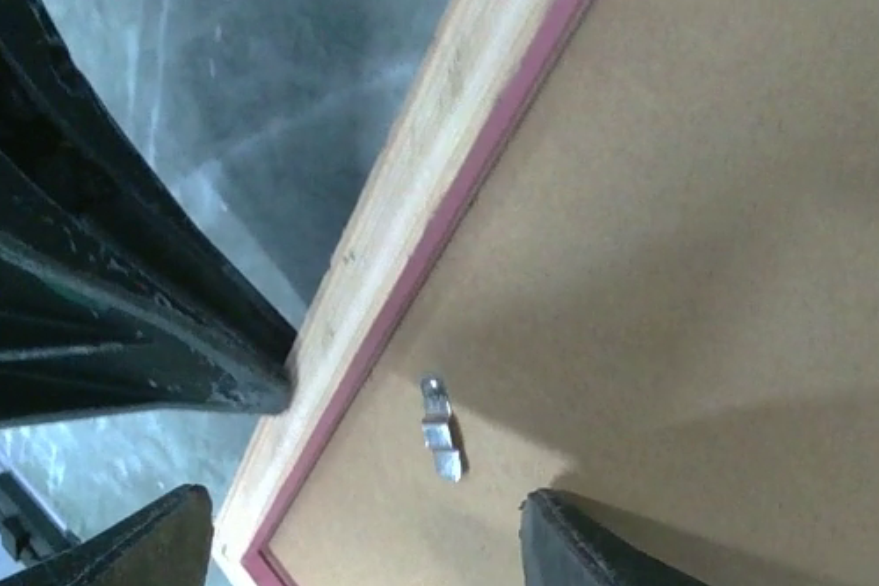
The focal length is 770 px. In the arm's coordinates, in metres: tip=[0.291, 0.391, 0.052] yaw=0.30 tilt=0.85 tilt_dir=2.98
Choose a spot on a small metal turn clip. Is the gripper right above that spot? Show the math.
Small metal turn clip: at (440, 428)
Going straight down, the gripper lands at: (449, 454)
Gap right in the image ≈ -0.003 m
Gap up in the image ≈ 0.005 m
Image right, in the arm's axes = (cos(yaw), sin(yaw)) = (cos(0.30), sin(0.30)) = (0.955, 0.296)
Image up, in the arm's axes = (-sin(yaw), cos(yaw)) = (-0.296, 0.955)
Move = gap right · image right + gap up · image up = -0.003 · (0.955, 0.296) + 0.005 · (-0.296, 0.955) = (-0.004, 0.004) m
Goal = tip + move = (0.291, 0.391) + (-0.004, 0.004) = (0.287, 0.395) m
Length of the move = √((-0.004)² + 0.004²) = 0.006 m
Lined up (within 0.02 m)? 0.006 < 0.02, so yes
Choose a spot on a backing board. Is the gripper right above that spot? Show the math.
Backing board: at (779, 252)
Going straight down, the gripper lands at: (449, 454)
Gap right in the image ≈ 0.054 m
Gap up in the image ≈ 0.056 m
Image right, in the arm's axes = (cos(yaw), sin(yaw)) = (cos(0.30), sin(0.30)) = (0.955, 0.296)
Image up, in the arm's axes = (-sin(yaw), cos(yaw)) = (-0.296, 0.955)
Move = gap right · image right + gap up · image up = 0.054 · (0.955, 0.296) + 0.056 · (-0.296, 0.955) = (0.035, 0.069) m
Goal = tip + move = (0.291, 0.391) + (0.035, 0.069) = (0.326, 0.460) m
Length of the move = √(0.035² + 0.069²) = 0.077 m
Lined up (within 0.02 m)? 0.077 ≥ 0.02, so no
